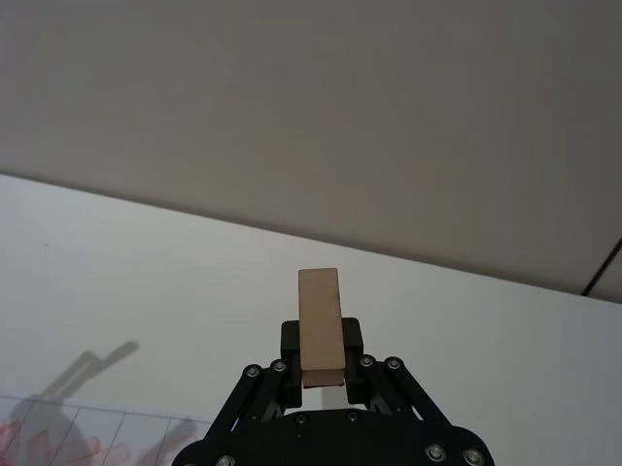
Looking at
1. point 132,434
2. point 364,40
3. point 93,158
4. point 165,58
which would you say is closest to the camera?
point 132,434

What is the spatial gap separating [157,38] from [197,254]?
0.636 feet

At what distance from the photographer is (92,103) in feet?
1.257

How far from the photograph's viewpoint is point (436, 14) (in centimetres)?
27.6

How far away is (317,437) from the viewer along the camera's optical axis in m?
0.104

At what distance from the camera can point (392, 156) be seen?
13.70 inches

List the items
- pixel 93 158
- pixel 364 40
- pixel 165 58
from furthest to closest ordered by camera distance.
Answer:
pixel 93 158
pixel 165 58
pixel 364 40

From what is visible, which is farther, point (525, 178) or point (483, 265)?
point (483, 265)

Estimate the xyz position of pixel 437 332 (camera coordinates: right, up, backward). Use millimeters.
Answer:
(102, -82, -312)

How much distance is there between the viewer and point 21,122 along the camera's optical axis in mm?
418

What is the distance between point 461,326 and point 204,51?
1.048ft

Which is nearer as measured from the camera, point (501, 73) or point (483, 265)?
point (501, 73)

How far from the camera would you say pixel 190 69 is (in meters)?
0.340

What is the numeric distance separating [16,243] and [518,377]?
0.457m

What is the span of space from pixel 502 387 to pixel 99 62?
1.461 feet

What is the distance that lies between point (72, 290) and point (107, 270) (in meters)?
0.032

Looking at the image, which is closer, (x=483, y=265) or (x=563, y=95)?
(x=563, y=95)

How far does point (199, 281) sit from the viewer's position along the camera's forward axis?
1.114 feet

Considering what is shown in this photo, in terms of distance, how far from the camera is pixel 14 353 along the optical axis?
0.291 metres

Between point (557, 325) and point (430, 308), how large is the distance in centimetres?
10.8

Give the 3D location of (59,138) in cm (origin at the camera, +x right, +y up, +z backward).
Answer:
(-28.0, 10.5, -41.8)

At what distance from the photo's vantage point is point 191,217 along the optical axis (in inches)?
15.51

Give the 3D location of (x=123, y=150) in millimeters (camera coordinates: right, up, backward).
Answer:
(-204, 89, -409)
